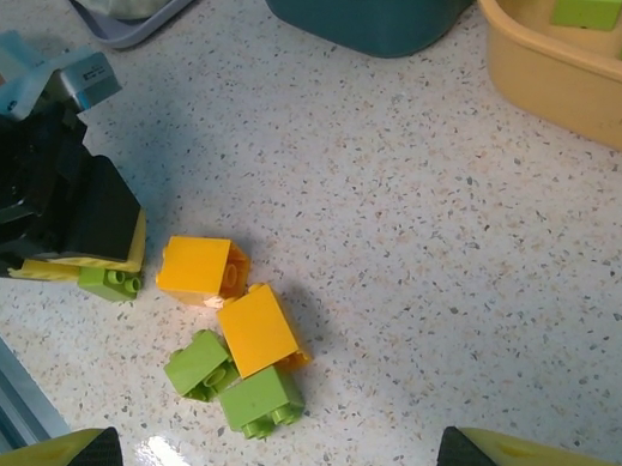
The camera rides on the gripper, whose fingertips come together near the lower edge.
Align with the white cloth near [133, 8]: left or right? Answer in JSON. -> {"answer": "left"}
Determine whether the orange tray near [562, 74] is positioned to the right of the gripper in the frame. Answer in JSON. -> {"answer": true}
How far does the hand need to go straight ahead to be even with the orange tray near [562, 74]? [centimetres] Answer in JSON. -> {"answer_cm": 15.8}
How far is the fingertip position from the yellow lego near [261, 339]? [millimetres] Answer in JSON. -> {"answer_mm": 135}
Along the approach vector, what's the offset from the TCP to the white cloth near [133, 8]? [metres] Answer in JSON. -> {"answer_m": 0.351}
